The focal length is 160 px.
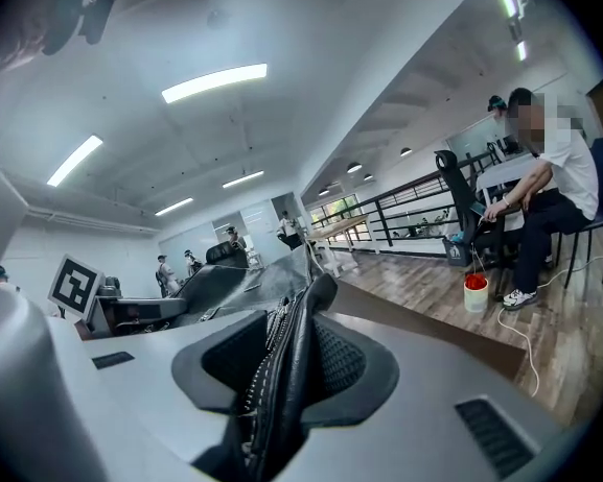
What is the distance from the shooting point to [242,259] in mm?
1667

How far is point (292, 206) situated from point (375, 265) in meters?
4.03

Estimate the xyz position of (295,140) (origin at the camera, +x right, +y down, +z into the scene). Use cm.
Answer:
(-15.2, -298.1, 413.9)

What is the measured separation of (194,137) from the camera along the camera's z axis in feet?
8.93

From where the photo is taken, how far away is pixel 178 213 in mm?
4686

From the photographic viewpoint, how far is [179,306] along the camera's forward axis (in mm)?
181

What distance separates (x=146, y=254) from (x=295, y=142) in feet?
20.05

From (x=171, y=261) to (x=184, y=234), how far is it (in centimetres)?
111.7

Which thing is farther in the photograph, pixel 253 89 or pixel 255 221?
pixel 255 221

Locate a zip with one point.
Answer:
(288,369)

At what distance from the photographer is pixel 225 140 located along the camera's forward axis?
334.3 centimetres

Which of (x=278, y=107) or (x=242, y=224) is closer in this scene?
(x=278, y=107)

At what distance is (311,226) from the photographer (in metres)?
5.79

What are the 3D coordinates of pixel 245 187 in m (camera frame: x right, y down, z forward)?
(-2.017, -1.931, 5.233)

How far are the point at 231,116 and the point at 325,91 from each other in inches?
80.65

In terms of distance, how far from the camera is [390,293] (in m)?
1.59

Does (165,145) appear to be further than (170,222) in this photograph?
No

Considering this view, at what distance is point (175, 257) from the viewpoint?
465.6cm
